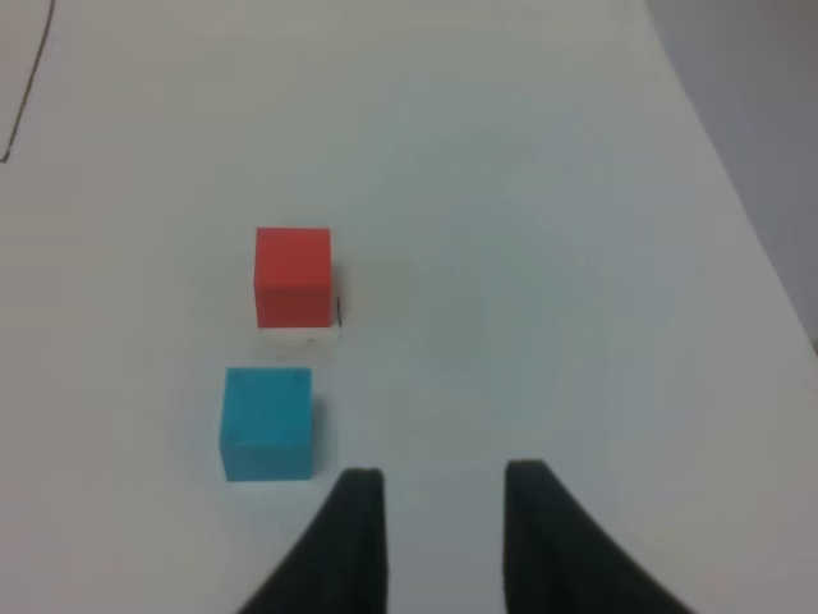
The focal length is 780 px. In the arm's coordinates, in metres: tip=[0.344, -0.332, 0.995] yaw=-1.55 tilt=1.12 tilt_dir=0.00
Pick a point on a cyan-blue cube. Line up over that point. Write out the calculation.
Cyan-blue cube: pixel (265, 438)
Spot straight below the gripper: below the image
Error right in the image ≈ -0.052 m
Error up in the image ≈ 0.134 m
Image right, in the arm's axes = (cos(yaw), sin(yaw)) = (cos(-1.55), sin(-1.55)) = (0.021, -1.000)
Image up, in the arm's axes = (-sin(yaw), cos(yaw)) = (1.000, 0.021)
Move = error right × image right + error up × image up = -0.052 × (0.021, -1.000) + 0.134 × (1.000, 0.021) = (0.133, 0.055) m
New position = tip + move = (0.344, -0.332) + (0.133, 0.055) = (0.477, -0.277) m
Length of the move = √(0.133² + 0.055²) = 0.144 m
Lined up to begin with (within 0.02 m)? 0.144 ≥ 0.02, so no
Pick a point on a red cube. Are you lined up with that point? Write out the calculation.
Red cube: pixel (294, 256)
Spot straight below the gripper: below the image
Error right in the image ≈ -0.047 m
Error up in the image ≈ 0.241 m
Image right, in the arm's axes = (cos(yaw), sin(yaw)) = (cos(-1.55), sin(-1.55)) = (0.021, -1.000)
Image up, in the arm's axes = (-sin(yaw), cos(yaw)) = (1.000, 0.021)
Move = error right × image right + error up × image up = -0.047 × (0.021, -1.000) + 0.241 × (1.000, 0.021) = (0.240, 0.052) m
New position = tip + move = (0.344, -0.332) + (0.240, 0.052) = (0.584, -0.280) m
Length of the move = √(0.240² + 0.052²) = 0.246 m
Lined up (within 0.02 m)? 0.246 ≥ 0.02, so no
